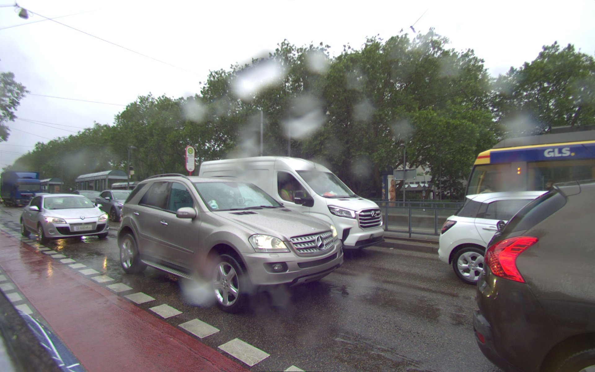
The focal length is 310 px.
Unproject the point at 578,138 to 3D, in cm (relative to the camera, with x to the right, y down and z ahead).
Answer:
(807, -128, 875)

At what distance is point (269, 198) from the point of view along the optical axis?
220 inches

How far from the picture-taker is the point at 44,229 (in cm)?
881

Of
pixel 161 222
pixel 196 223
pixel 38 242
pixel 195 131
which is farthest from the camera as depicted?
pixel 195 131

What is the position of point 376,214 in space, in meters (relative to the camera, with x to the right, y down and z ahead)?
(1.92, 0.66, 7.14)

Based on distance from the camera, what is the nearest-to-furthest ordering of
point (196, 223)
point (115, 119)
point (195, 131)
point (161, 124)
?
point (196, 223) < point (195, 131) < point (161, 124) < point (115, 119)

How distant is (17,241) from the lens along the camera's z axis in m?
9.97

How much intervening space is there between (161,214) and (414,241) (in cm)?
658

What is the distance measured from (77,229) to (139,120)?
60.5m

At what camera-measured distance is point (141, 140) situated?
54.9m

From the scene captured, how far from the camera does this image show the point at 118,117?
236 ft

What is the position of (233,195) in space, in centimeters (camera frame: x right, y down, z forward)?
(-99, 18, 517)

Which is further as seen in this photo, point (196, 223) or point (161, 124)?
point (161, 124)

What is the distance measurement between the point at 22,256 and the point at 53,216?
6.43 feet

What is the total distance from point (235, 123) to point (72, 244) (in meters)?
40.0

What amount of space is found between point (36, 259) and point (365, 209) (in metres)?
7.40

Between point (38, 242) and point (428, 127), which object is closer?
point (38, 242)

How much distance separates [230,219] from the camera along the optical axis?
390 centimetres

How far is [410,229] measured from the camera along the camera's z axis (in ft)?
30.5

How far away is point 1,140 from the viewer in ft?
124

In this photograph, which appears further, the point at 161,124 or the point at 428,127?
the point at 161,124

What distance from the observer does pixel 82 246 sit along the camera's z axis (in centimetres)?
898

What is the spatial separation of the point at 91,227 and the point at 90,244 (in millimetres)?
536
